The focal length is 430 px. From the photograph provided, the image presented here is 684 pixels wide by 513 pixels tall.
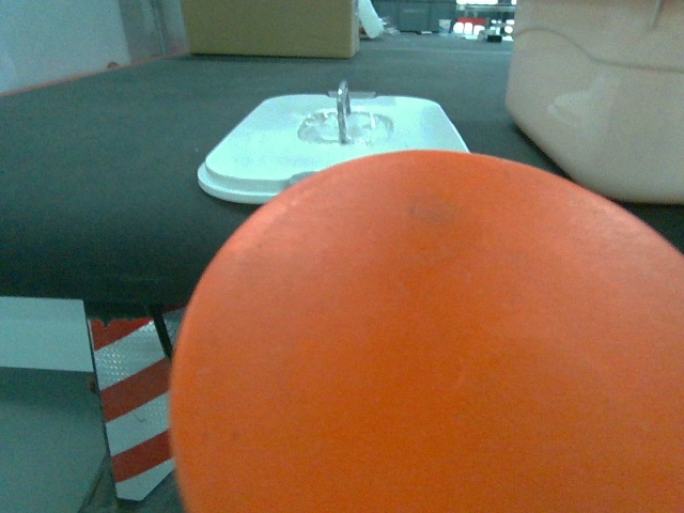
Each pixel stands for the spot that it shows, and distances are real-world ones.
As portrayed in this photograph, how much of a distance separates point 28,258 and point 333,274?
0.348 m

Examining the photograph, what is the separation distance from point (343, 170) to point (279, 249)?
24 mm

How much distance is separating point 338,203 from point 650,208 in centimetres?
33.5

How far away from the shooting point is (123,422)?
753 mm

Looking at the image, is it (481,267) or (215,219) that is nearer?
(481,267)

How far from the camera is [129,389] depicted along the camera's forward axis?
0.729m

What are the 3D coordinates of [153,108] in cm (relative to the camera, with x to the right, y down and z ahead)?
(-27.6, -21.9, 60.0)

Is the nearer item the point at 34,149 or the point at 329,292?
the point at 329,292

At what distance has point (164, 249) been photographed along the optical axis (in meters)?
0.312

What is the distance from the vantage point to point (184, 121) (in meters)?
0.531

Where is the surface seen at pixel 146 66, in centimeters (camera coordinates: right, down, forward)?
(-46.9, -45.8, 98.7)

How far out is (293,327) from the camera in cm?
6.2

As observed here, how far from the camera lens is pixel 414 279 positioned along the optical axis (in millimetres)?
66

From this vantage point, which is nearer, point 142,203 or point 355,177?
point 355,177

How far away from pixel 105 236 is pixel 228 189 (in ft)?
0.310

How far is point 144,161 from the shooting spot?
398 mm

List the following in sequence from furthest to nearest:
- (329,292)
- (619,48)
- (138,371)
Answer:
(138,371), (619,48), (329,292)

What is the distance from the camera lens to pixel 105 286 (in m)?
0.330

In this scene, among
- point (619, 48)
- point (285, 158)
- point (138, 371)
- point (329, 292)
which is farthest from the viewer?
point (138, 371)

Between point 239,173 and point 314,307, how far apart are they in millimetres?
295

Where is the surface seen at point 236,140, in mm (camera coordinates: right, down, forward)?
(-109, -119, 412)

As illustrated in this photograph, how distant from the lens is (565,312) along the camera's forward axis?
63mm

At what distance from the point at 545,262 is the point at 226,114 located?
56.7 cm
